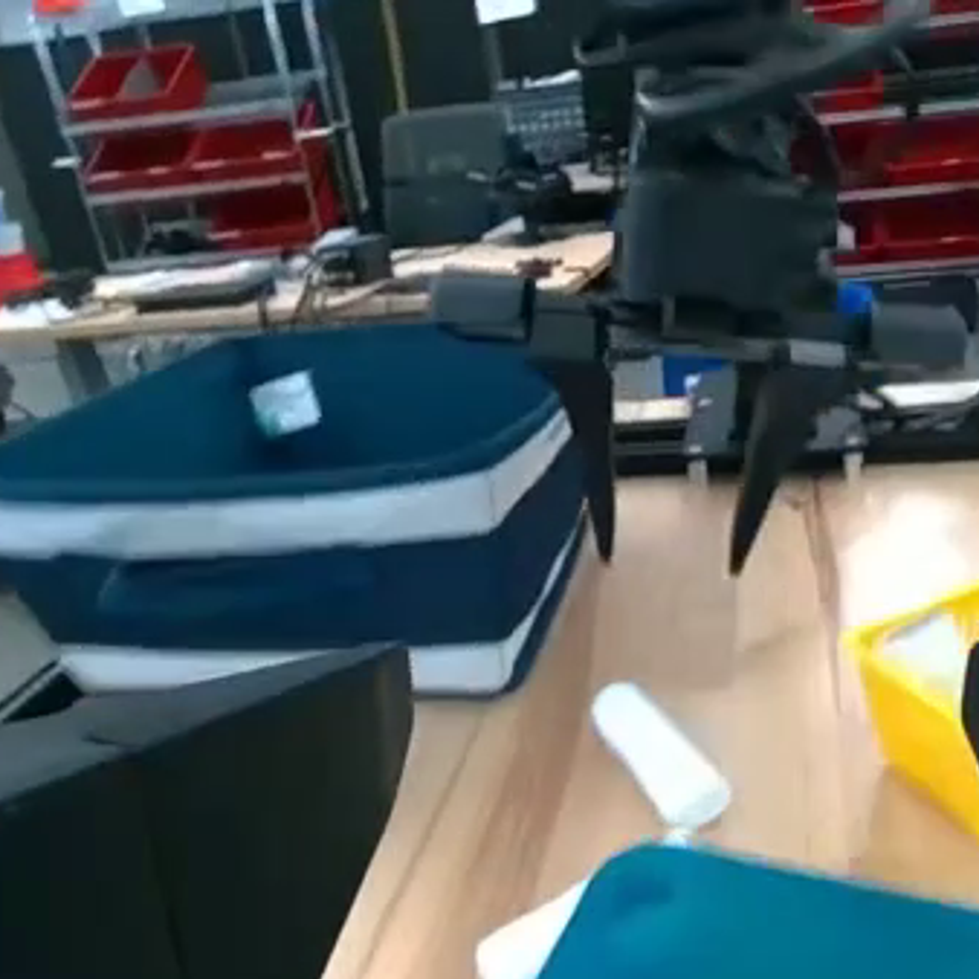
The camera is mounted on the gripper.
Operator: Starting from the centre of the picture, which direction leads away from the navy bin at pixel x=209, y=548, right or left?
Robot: right
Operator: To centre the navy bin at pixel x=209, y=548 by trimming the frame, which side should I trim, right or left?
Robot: right
